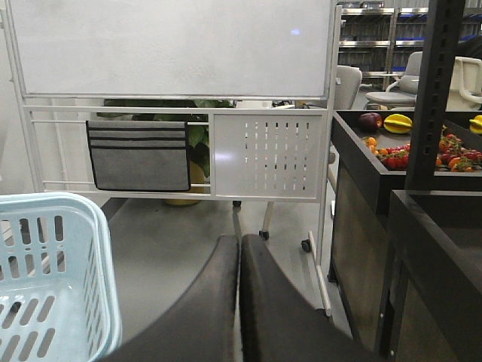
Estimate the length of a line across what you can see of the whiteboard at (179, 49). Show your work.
Physical size ≈ 115.7 cm
Edges: (15, 49), (329, 49)
Size in the image = 329 - 15 = 314 px
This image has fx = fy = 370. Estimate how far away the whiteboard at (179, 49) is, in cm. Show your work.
Depth = focal length × physical size / size in the image = 370 × 115.7 / 314 = 136.3 cm
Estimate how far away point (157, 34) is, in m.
1.340
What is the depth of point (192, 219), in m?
2.231
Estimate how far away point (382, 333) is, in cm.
93.7
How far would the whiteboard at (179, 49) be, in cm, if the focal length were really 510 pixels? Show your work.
Depth = focal length × physical size / size in the image = 510 × 115.7 / 314 = 187.9 cm
